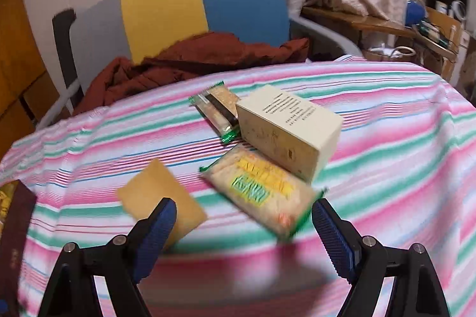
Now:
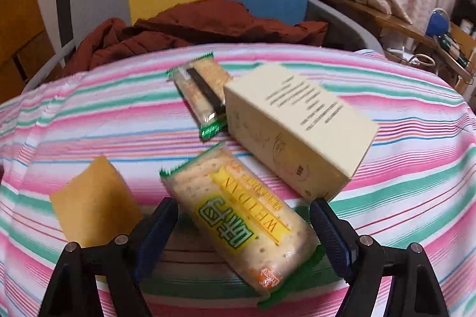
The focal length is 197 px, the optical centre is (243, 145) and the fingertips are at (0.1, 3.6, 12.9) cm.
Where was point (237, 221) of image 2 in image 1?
[257, 187]
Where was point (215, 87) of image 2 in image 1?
[229, 106]
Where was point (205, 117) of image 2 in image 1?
[224, 129]
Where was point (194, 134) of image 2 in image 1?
[217, 141]
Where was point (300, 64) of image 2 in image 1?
[288, 81]
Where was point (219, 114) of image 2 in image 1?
[234, 125]
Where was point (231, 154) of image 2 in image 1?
[246, 149]
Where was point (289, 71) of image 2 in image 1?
[279, 89]
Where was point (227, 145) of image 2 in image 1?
[242, 144]
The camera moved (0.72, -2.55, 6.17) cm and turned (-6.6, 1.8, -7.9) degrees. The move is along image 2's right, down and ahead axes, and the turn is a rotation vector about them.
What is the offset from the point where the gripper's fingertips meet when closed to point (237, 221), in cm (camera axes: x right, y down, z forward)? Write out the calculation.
Same point in image 1: (257, 187)
Lens distortion: small
Corrected for the turn = (257, 187) rotated by (6.6, -1.8, 7.9) degrees = (246, 165)
Disparity in y = 165 - 221 = -56 px
Pixels from centre = 165 - 145 = 20 px
Depth = (focal length * move down - pixels from centre * move ahead) / disparity = (197 * (-2.55) - 20 * 6.17) / (-56) = (-502.35 - 123.4) / (-56) = -625.75 / (-56) = 11.2 cm
Right of the camera ~ -0.4 cm
Down from the camera ~ 4.6 cm
Offset = (right, down, depth) - fingertips = (-0.4, 4.6, 11.2) - (0.1, 3.6, 12.9) = (-0.5, 1.0, -1.7) cm
Between the fingers? yes
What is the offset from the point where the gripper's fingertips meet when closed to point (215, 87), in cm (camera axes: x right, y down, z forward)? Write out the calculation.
Same point in image 1: (229, 106)
Lens distortion: too large to triangulate
Depth ~ 17.3 cm
Right of the camera ~ -2.6 cm
Down from the camera ~ -5.4 cm
Offset = (right, down, depth) - fingertips = (-2.6, -5.4, 17.3) - (0.1, 3.6, 12.9) = (-2.7, -9.0, 4.4) cm
Between the fingers? no
